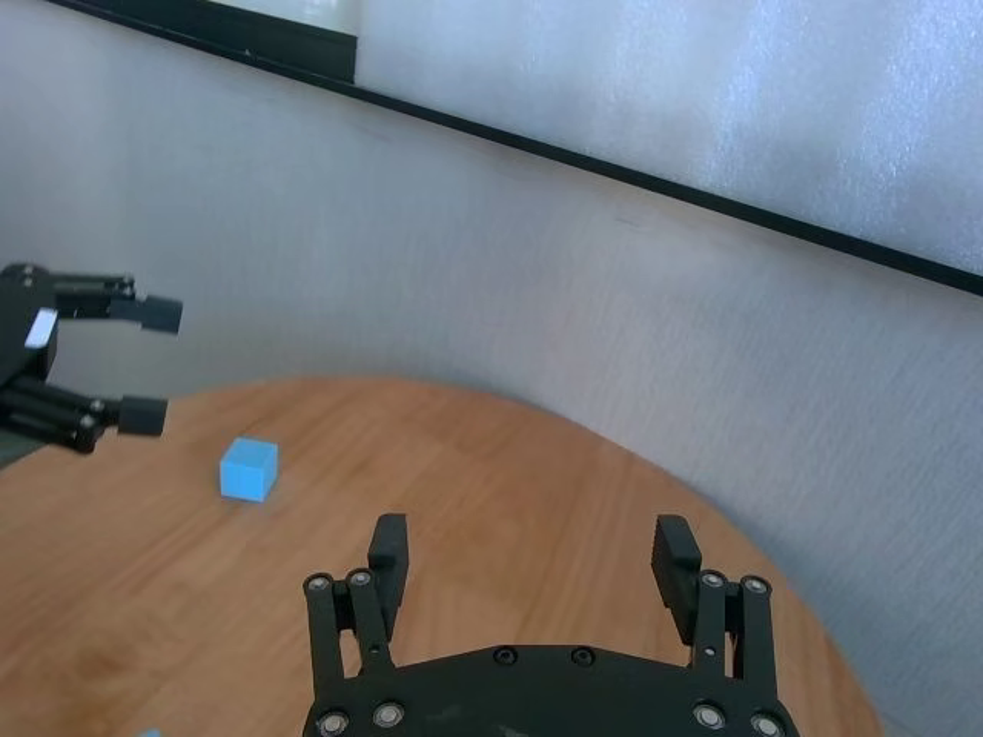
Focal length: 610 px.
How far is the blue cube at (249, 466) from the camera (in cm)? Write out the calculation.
Real size ≈ 4.3 cm
Edges: (243, 500), (254, 439)
Apparent size = √((254 − 243)² + (500 − 439)²) = 62 px
Depth = focal length × real size ÷ apparent size = 610 × 4.3 ÷ 62 = 42.3 cm
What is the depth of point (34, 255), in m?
1.283
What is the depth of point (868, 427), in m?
0.455
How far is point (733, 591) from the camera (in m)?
0.138
